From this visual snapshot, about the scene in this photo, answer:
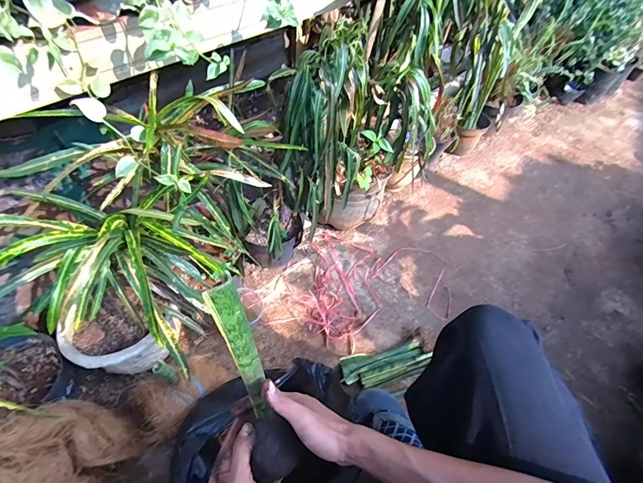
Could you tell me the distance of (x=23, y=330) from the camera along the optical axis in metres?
0.471

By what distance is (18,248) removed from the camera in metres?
0.491

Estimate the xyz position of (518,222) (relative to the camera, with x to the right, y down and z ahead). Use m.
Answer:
(0.641, -0.062, 1.155)

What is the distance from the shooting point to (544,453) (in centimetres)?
34.4

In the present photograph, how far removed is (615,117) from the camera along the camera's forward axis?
5.188 feet

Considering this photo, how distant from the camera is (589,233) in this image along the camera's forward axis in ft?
3.746

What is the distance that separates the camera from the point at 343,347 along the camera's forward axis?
2.743 feet

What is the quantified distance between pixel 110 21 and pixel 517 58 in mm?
1359

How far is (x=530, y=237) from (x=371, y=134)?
2.171 ft

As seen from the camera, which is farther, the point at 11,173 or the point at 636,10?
the point at 636,10

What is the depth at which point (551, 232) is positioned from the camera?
1.143m

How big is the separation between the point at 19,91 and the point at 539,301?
1.155 metres

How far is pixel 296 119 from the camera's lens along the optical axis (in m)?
0.649

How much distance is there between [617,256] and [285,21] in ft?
3.788

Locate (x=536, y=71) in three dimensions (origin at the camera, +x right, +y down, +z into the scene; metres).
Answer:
(0.849, -0.670, 1.402)

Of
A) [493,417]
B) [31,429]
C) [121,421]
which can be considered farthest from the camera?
[121,421]

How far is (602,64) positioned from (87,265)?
1947 millimetres

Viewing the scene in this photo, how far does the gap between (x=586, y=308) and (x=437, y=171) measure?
2.001ft

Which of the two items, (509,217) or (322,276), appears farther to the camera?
(509,217)

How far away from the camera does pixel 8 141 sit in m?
0.940

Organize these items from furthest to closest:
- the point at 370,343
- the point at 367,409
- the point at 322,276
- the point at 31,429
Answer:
the point at 322,276 > the point at 370,343 > the point at 367,409 > the point at 31,429

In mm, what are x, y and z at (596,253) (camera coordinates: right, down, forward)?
(828, 37, 1070)
